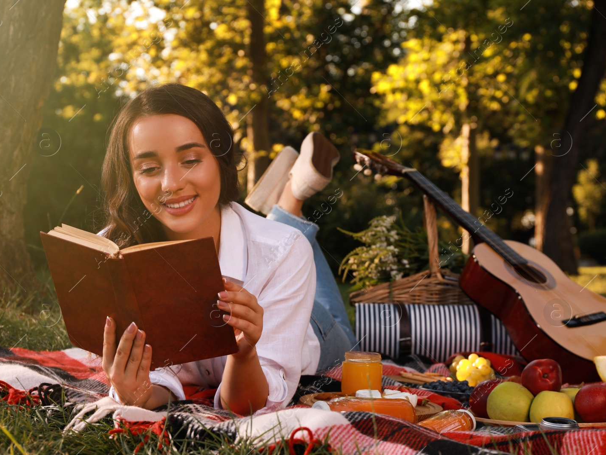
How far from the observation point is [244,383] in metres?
2.06

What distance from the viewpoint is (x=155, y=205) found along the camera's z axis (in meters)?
2.21

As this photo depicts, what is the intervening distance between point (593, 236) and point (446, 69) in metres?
19.5

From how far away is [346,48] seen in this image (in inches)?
657

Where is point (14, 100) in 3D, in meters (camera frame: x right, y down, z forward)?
(-2.10, -0.92, 4.28)

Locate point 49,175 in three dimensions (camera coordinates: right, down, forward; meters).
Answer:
(-4.71, -0.97, 10.94)

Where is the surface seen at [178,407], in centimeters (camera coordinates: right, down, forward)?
(-45, 65, 213)

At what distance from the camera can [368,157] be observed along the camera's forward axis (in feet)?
14.1

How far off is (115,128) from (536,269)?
274cm

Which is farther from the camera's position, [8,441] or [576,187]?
[576,187]

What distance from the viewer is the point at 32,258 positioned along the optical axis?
10.2 m

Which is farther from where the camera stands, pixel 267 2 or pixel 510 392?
pixel 267 2

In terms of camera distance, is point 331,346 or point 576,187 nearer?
point 331,346

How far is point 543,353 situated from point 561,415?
1.20m

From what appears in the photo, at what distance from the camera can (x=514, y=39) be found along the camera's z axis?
392 inches

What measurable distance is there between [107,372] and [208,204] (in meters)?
0.73

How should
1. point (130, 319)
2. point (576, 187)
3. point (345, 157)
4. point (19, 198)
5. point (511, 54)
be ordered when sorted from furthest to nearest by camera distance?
point (576, 187)
point (345, 157)
point (511, 54)
point (19, 198)
point (130, 319)

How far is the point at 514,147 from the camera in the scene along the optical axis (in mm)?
27886

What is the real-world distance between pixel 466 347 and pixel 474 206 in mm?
9304

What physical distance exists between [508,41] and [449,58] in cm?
210

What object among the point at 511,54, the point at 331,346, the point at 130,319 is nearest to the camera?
the point at 130,319

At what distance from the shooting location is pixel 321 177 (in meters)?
3.72

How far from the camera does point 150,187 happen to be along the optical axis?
2.16m
